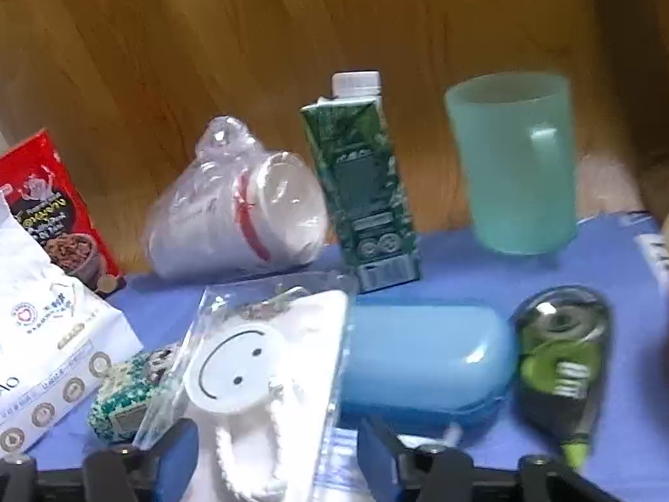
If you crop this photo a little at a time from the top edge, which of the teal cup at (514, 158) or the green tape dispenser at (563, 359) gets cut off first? The teal cup.
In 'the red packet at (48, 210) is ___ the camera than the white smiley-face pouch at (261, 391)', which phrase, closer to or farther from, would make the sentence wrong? Closer to.
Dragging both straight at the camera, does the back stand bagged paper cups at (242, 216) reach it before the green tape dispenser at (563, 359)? No.
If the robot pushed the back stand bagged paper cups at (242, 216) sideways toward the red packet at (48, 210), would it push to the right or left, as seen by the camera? Left.
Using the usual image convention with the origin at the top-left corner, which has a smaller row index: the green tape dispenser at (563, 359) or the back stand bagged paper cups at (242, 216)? The back stand bagged paper cups.
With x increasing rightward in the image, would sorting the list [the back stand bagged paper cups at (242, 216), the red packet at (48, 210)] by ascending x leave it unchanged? No.
